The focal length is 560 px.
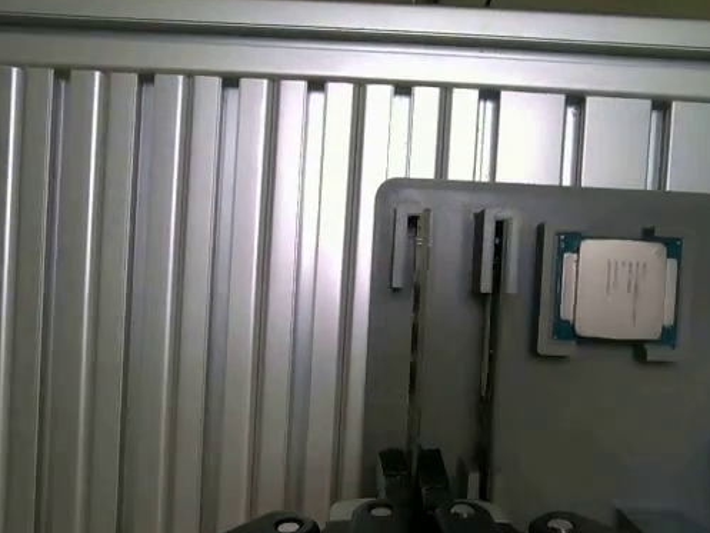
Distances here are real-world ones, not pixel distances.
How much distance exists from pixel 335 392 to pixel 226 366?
0.052 m

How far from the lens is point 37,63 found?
272 millimetres

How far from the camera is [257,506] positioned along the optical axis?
259 millimetres

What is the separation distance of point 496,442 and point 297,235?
131 millimetres

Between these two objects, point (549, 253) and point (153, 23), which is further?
point (153, 23)

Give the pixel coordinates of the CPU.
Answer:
(617, 289)

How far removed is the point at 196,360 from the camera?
10.36 inches

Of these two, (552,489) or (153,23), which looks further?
(153,23)

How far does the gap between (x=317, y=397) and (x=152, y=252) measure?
0.340ft

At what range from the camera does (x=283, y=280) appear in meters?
0.263

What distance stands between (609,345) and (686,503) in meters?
0.081

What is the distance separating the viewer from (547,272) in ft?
0.789

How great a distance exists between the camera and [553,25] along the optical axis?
0.856 ft

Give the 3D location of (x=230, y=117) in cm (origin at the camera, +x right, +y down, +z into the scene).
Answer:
(-5.9, -7.0, 27.0)

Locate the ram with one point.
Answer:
(415, 337)

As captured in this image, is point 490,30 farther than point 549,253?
Yes

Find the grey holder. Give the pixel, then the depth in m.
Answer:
[593,437], 0.248 m

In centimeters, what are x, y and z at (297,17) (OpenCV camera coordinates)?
(-2.6, -11.4, 26.5)

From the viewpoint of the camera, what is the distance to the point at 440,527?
0.102 meters

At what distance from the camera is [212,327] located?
26.5cm
